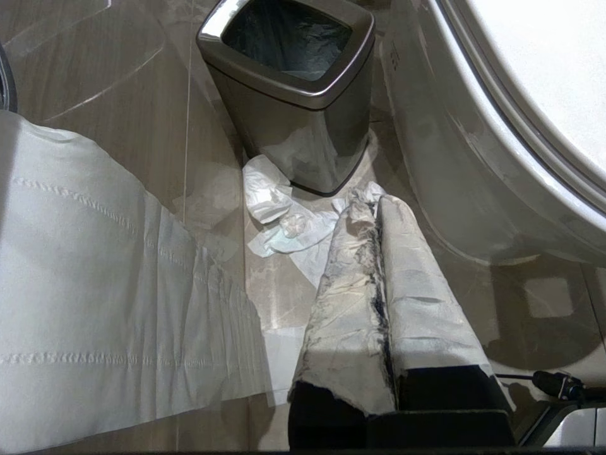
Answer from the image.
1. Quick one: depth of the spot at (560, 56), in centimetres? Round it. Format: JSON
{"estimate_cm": 32}
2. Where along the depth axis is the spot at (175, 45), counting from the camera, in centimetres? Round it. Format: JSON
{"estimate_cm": 55}
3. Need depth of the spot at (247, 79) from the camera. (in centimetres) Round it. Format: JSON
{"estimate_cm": 57}
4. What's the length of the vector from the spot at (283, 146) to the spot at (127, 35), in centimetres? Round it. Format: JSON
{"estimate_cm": 31}
